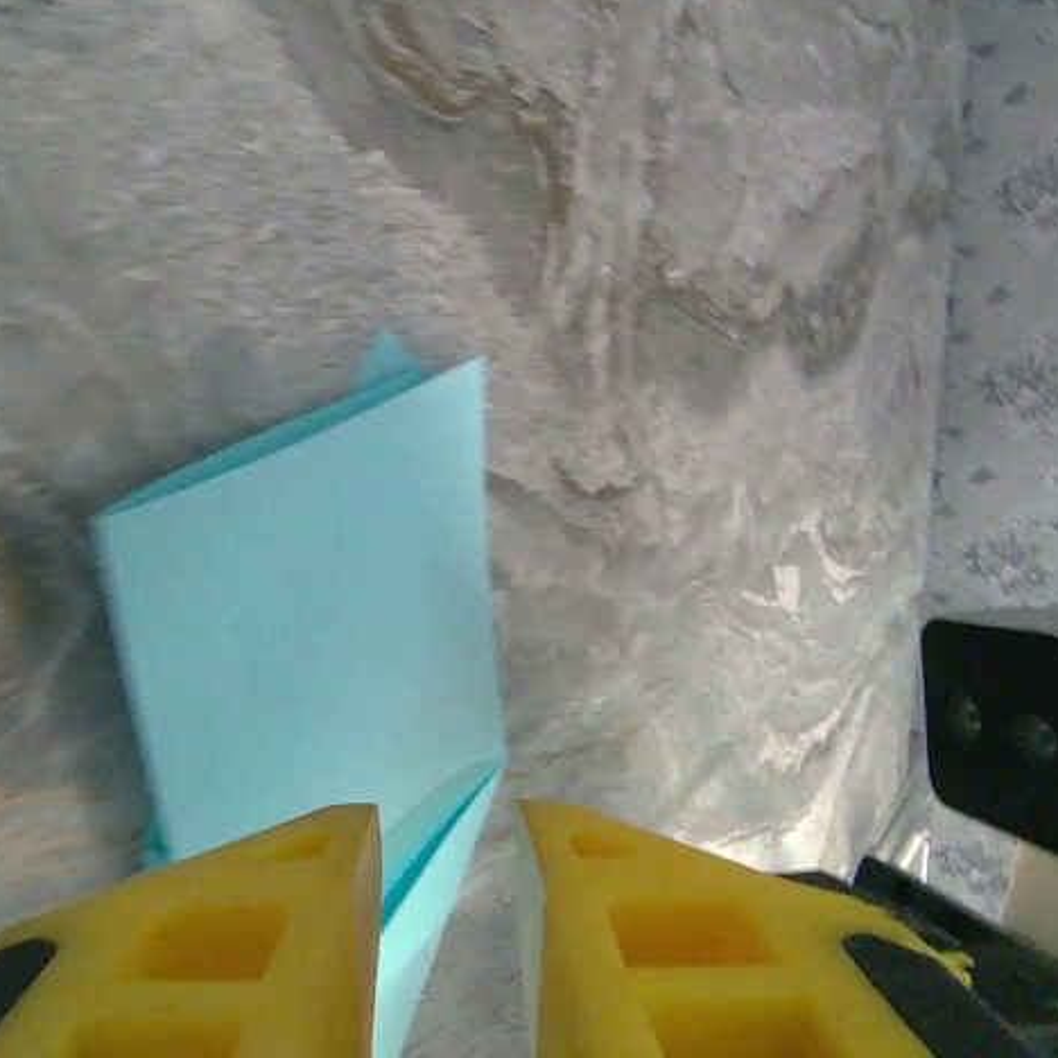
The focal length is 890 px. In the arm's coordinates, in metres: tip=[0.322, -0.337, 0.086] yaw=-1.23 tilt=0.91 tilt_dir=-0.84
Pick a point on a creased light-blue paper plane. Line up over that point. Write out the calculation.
Creased light-blue paper plane: at (297, 584)
Going straight down, the gripper lands at: (108, 705)
Offset right in the image ≈ 0.036 m
Offset up in the image ≈ 0.014 m
Image right, in the arm's axes = (cos(yaw), sin(yaw)) = (cos(-1.23), sin(-1.23)) = (0.334, -0.942)
Image up, in the arm's axes = (-sin(yaw), cos(yaw)) = (0.942, 0.334)
Move = offset right × image right + offset up × image up = 0.036 × (0.334, -0.942) + 0.014 × (0.942, 0.334) = (0.025, -0.029) m
New position = tip + move = (0.322, -0.337) + (0.025, -0.029) = (0.347, -0.366) m
Length of the move = √(0.025² + (-0.029)²) = 0.038 m
Lined up before moving (within 0.02 m)? 0.038 ≥ 0.02, so no
